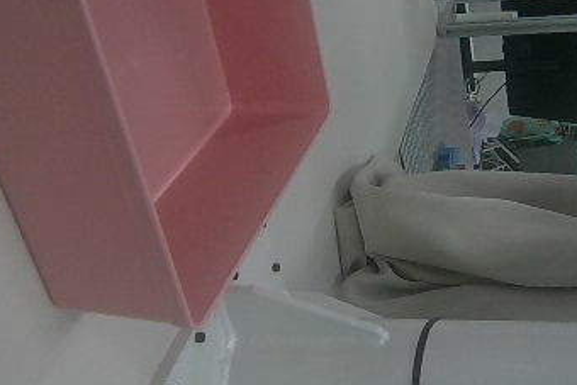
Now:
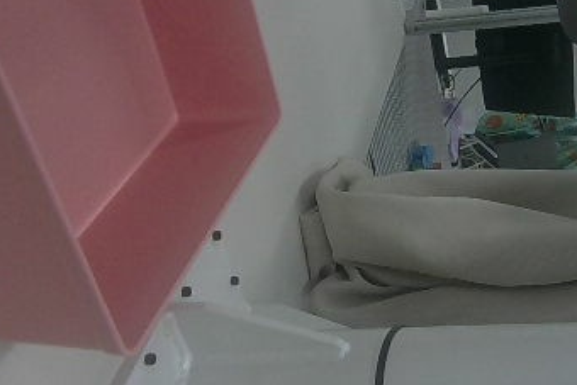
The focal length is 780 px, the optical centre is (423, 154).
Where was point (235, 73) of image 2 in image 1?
[290, 69]
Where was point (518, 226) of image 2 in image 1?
[547, 229]
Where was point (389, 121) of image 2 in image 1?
[418, 121]
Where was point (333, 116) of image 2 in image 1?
[368, 113]
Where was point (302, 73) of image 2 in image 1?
[342, 71]
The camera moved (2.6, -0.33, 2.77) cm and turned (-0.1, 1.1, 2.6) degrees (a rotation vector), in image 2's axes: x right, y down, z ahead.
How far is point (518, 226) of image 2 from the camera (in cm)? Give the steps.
Match in image 1: (547, 229)
Lens distortion: small
Corrected for the turn = (547, 229) rotated by (0.1, -1.1, -2.6) degrees = (535, 222)
Disparity in x = 535 - 518 = 17 px
Pixels from centre = 535 - 423 = 112 px
Depth = (focal length * move right - pixels from centre * move ahead) / disparity = (780 * 2.6 - 112 * 2.77) / 17 = (2028 - 310.24) / 17 = 1717.76 / 17 = 101.0 cm
